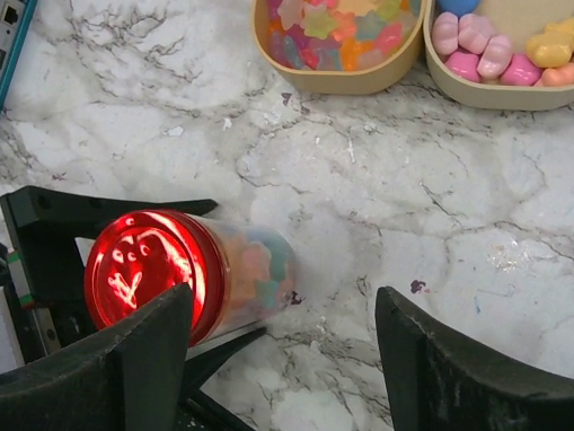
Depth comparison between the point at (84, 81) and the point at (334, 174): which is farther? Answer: Farther: the point at (84, 81)
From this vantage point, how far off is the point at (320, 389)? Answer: It's about 282 mm away.
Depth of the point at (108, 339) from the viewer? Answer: The depth is 102 mm.
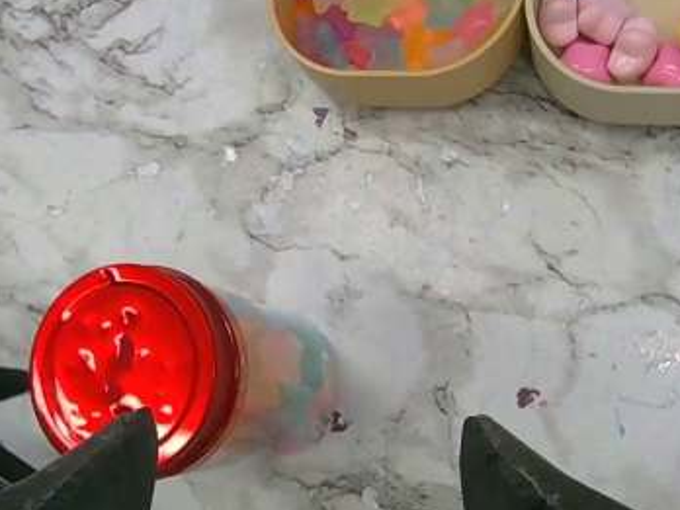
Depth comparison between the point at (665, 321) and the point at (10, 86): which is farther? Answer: Farther: the point at (10, 86)
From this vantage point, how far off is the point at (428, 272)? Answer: It's about 323 mm away.
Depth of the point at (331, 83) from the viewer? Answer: The depth is 317 mm.
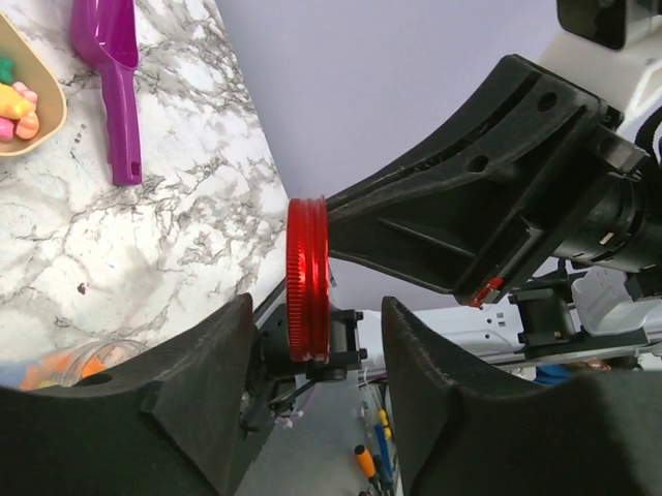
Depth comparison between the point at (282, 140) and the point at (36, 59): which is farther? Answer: Farther: the point at (282, 140)
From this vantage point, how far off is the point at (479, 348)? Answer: It's about 476 mm away.
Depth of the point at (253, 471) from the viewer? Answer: The depth is 489 mm.
